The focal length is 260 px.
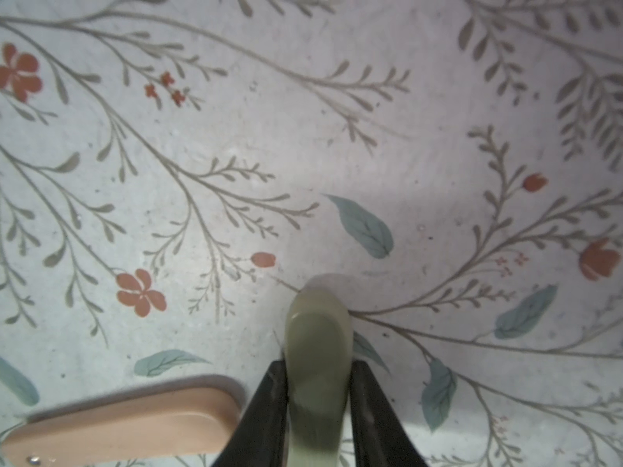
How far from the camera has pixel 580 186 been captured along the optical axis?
77 mm

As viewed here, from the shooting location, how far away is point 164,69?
0.080 metres

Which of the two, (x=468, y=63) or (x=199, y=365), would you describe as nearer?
(x=468, y=63)

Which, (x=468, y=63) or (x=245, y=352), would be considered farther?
(x=245, y=352)

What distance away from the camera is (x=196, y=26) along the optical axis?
76 mm

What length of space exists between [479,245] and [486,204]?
0.041 feet

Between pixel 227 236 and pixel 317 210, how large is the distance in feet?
0.105

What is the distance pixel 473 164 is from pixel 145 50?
10.4cm

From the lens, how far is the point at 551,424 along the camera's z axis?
9.7cm

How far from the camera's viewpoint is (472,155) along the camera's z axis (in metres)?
0.077

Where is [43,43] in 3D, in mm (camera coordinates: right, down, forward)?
(-83, -54, 82)

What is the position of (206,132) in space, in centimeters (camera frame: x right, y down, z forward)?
(-3.3, -3.0, 8.3)

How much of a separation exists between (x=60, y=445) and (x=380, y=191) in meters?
0.158

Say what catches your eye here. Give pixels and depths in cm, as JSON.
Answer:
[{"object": "olive knife", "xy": [318, 335], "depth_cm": 8.4}, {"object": "peach knife", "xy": [122, 425], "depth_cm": 10.5}]

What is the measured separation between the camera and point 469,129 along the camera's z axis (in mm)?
76

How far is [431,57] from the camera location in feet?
0.238

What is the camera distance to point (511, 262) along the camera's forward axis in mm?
84

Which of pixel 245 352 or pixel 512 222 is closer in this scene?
pixel 512 222
